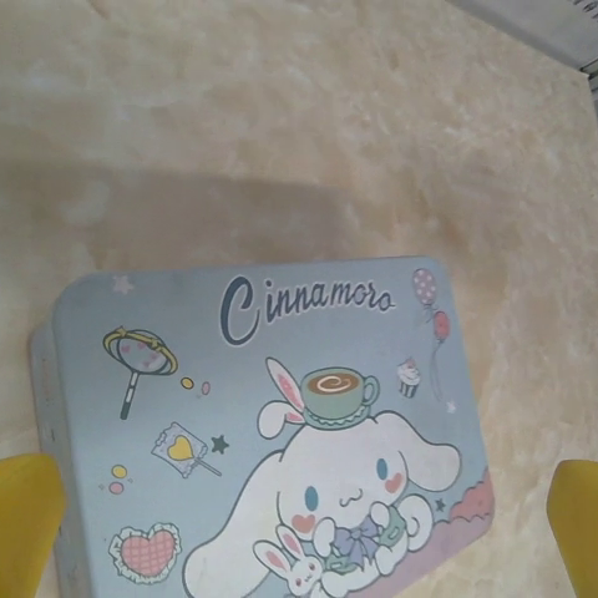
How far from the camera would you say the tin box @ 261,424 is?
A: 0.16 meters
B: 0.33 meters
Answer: A
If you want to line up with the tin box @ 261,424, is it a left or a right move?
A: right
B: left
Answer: B
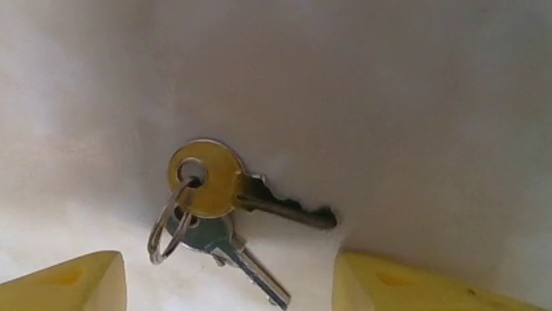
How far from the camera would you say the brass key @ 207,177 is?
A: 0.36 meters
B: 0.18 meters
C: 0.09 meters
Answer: C
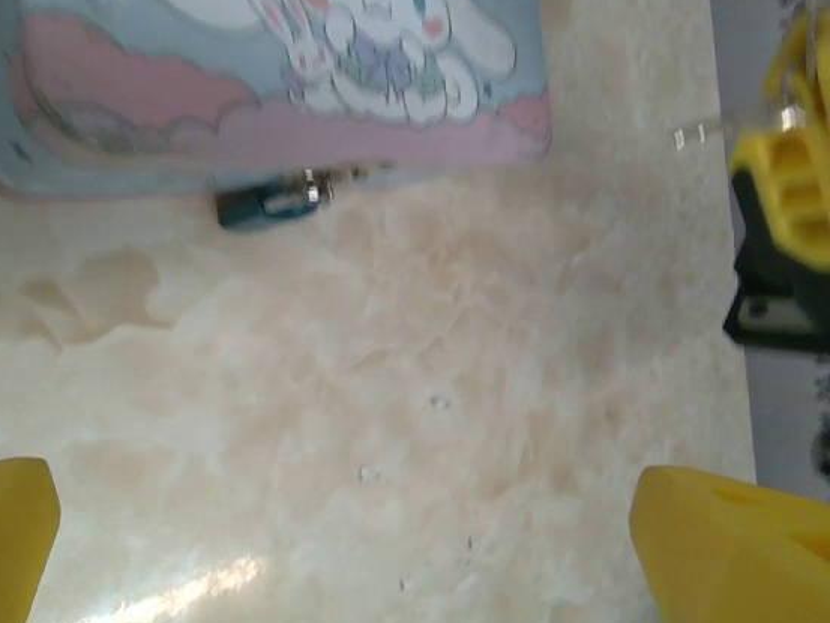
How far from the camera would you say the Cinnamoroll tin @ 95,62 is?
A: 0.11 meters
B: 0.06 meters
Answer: A
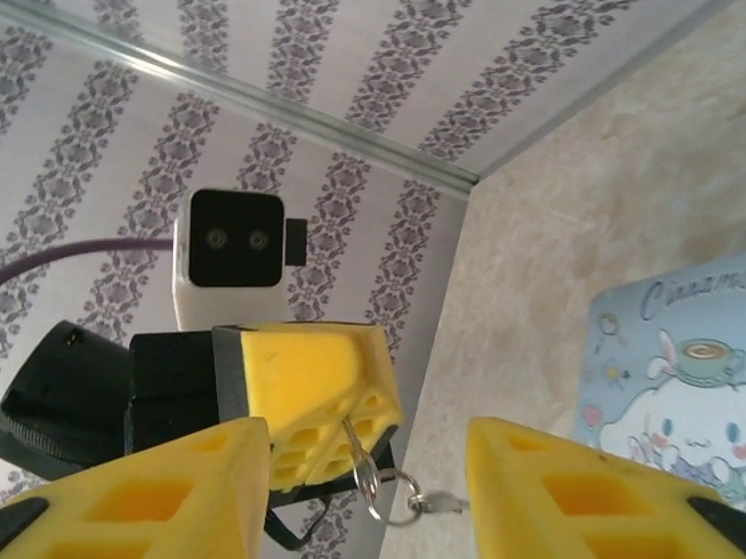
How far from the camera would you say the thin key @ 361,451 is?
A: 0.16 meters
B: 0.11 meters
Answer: A
